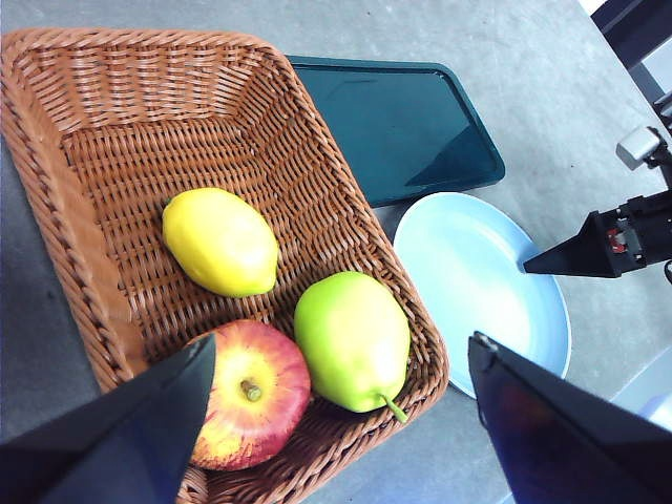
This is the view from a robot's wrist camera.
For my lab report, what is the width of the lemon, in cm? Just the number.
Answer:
6.6
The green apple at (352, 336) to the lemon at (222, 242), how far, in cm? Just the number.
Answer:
9.2
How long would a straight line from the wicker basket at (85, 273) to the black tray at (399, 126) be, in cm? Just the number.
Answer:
34.6
